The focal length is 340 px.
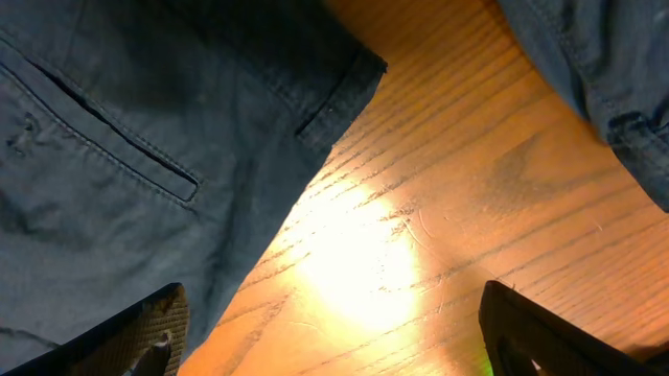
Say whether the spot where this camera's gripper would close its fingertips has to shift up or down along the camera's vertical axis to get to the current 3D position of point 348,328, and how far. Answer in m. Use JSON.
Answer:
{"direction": "down", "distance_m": 0.054}

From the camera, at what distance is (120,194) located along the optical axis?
6.67 inches

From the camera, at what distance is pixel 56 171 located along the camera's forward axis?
0.540 ft

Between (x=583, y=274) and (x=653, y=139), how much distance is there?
0.106 m

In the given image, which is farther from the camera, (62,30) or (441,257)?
(441,257)

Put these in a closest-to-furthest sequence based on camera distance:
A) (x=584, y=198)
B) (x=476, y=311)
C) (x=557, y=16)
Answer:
1. (x=557, y=16)
2. (x=584, y=198)
3. (x=476, y=311)

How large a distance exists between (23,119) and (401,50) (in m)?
0.177

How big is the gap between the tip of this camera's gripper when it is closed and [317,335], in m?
0.133

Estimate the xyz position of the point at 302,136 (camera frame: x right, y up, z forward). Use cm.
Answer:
(-1.4, 2.4, 16.5)

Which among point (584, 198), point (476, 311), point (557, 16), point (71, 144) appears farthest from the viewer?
point (476, 311)

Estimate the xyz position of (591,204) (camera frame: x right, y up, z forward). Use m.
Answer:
(0.146, -0.010, 0.189)

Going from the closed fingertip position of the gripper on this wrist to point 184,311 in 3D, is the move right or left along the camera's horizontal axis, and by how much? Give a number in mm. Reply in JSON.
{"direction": "left", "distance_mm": 42}

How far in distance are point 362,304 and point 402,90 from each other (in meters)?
0.127

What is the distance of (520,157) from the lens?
0.176m

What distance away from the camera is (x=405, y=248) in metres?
0.193

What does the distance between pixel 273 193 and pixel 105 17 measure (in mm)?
105

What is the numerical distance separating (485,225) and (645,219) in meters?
0.096

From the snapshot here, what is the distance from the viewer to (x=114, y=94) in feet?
0.504

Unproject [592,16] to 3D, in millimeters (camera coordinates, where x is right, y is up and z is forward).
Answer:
(94, 61, 120)

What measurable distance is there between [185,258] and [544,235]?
203 mm

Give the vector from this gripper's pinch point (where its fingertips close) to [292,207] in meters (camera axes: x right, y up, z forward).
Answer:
(-0.020, 0.024, 0.083)

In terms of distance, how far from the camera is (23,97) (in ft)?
0.497

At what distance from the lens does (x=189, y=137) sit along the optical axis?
6.40 inches

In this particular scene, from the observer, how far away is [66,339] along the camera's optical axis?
0.661ft

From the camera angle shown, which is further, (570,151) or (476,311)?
(476,311)

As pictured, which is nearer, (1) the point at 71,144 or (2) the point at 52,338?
(1) the point at 71,144

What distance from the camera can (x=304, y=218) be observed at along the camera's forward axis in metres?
0.182
